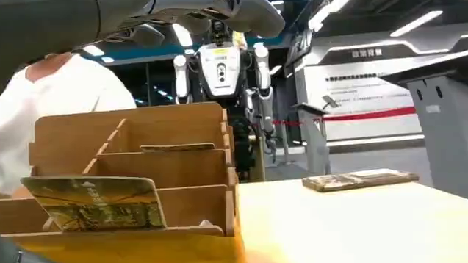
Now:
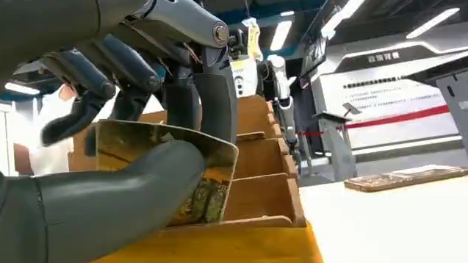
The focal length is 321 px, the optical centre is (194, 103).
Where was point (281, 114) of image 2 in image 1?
[261, 104]
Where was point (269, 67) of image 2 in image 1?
[252, 56]
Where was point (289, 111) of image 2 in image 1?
[268, 101]
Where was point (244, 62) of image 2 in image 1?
[228, 49]
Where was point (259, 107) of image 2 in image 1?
[216, 114]
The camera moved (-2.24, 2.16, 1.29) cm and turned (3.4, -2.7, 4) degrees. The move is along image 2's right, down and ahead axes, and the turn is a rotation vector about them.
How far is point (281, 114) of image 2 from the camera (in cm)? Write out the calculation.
Match in image 1: (261, 104)
Lens distortion: small
Without the rotation = (261, 104) rotated by (-3.4, 2.7, -4) degrees = (278, 118)
Shift in y = 118 - 114 = 4 px, too small to triangulate
Depth by eye ≈ 189.5 cm
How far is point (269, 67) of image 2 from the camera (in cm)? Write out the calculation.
Match in image 1: (252, 56)
Lens distortion: small
Without the rotation = (252, 56) rotated by (-3.4, 2.7, -4) degrees = (264, 70)
Shift in x = 264 - 269 = -5 px, too small to triangulate
Depth by eye ≈ 188.9 cm
